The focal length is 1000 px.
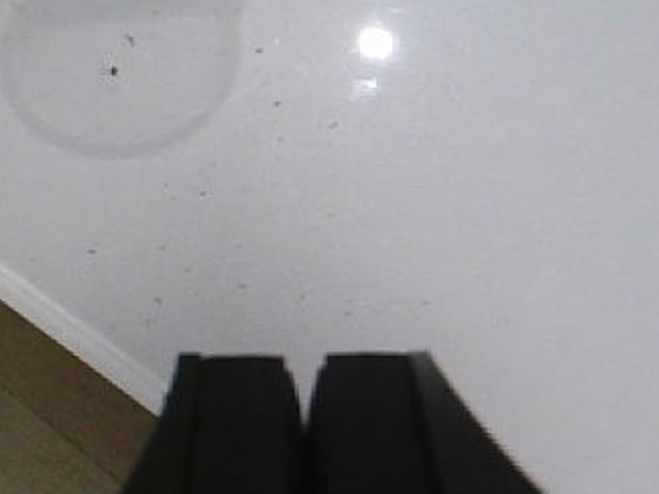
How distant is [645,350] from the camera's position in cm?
35.7

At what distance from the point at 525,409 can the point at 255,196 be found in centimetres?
12.0

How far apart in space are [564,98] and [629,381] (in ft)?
0.365

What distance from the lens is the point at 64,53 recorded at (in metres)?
0.382

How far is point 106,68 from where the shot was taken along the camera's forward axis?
1.252ft

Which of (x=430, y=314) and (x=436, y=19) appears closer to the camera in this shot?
(x=430, y=314)

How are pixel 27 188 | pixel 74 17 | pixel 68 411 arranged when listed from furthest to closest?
1. pixel 68 411
2. pixel 74 17
3. pixel 27 188

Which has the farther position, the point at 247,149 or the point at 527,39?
the point at 527,39

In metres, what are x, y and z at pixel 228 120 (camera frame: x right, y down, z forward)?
(-0.038, -0.048, 0.377)

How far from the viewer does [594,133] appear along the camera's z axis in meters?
0.388

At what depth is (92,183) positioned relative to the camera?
0.363 meters

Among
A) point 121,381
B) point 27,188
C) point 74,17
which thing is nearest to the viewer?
point 121,381

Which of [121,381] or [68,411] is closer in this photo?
[121,381]

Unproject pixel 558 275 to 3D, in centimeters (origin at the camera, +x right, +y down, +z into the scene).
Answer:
(8.2, 1.0, 36.5)

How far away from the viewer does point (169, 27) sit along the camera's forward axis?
390mm

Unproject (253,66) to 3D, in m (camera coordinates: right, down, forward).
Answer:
(-0.030, -0.071, 0.387)

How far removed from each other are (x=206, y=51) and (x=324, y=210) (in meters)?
0.081

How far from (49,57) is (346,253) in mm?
139

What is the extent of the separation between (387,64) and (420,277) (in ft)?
0.293

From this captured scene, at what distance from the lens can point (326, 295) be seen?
35.5 centimetres

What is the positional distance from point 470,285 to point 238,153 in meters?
0.098

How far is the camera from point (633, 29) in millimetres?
407

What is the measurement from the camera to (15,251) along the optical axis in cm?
35.1
